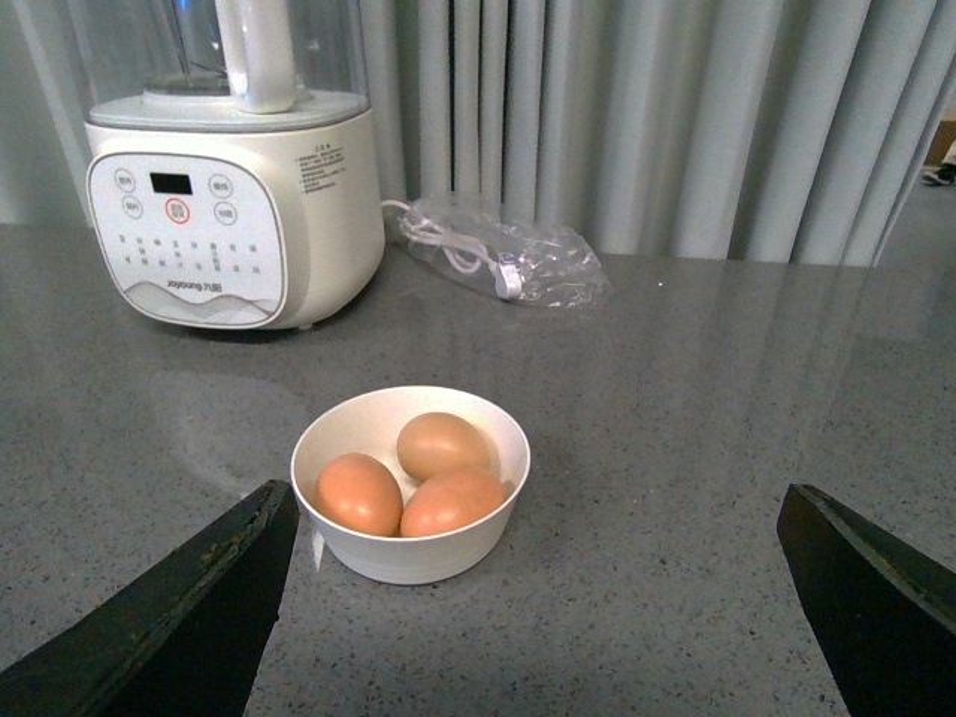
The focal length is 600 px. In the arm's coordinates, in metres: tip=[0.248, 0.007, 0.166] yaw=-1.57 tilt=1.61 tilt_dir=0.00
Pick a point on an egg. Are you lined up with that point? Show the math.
Egg: at (356, 493)
Where the gripper would land, going straight down: below the picture
Gap right in the picture ≈ -0.069 m
Gap up in the picture ≈ 0.145 m
Picture right, in the arm's axes = (cos(yaw), sin(yaw)) = (cos(-1.57), sin(-1.57)) = (0.001, -1.000)
Picture up, in the arm's axes = (-sin(yaw), cos(yaw)) = (1.000, 0.001)
Move = gap right × picture right + gap up × picture up = -0.069 × (0.001, -1.000) + 0.145 × (1.000, 0.001) = (0.145, 0.069) m
New position = tip + move = (0.248, 0.007) + (0.145, 0.069) = (0.393, 0.076) m
Length of the move = √(0.145² + 0.069²) = 0.161 m
Lined up (within 0.02 m)? 0.161 ≥ 0.02, so no
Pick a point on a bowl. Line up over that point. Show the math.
Bowl: at (363, 424)
Where the gripper would land, going straight down: below the picture
Gap right in the picture ≈ -0.077 m
Gap up in the picture ≈ 0.209 m
Picture right, in the arm's axes = (cos(yaw), sin(yaw)) = (cos(-1.57), sin(-1.57)) = (0.001, -1.000)
Picture up, in the arm's axes = (-sin(yaw), cos(yaw)) = (1.000, 0.001)
Move = gap right × picture right + gap up × picture up = -0.077 × (0.001, -1.000) + 0.209 × (1.000, 0.001) = (0.209, 0.077) m
New position = tip + move = (0.248, 0.007) + (0.209, 0.077) = (0.457, 0.084) m
Length of the move = √(0.209² + 0.077²) = 0.223 m
Already lined up (within 0.02 m)? 0.223 ≥ 0.02, so no
